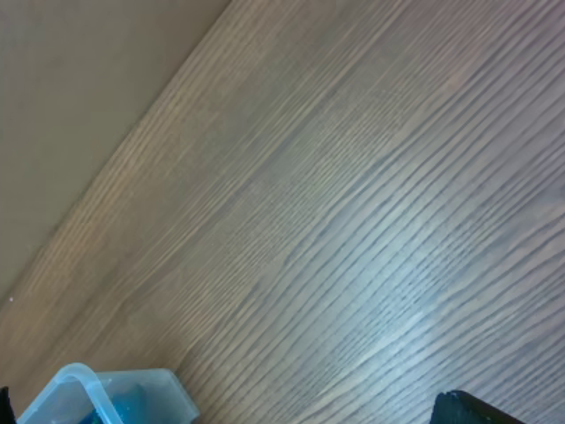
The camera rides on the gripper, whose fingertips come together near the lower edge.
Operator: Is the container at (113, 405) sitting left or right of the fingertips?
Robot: left
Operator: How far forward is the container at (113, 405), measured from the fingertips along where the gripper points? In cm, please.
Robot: 21.5
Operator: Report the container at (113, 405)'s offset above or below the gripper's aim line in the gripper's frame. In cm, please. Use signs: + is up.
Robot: -20.2
